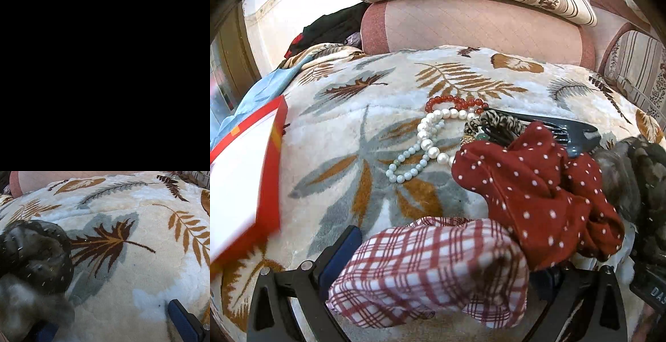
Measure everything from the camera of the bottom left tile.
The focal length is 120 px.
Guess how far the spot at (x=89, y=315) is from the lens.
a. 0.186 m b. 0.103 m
b

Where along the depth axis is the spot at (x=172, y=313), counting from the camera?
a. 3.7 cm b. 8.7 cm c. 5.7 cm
b

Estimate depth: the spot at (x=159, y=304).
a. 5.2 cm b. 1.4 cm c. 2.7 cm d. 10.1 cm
d

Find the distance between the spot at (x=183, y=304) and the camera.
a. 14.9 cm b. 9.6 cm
b

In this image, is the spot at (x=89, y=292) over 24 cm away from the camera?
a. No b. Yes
a

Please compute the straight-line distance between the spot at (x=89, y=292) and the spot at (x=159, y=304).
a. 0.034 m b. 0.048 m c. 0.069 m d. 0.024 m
c

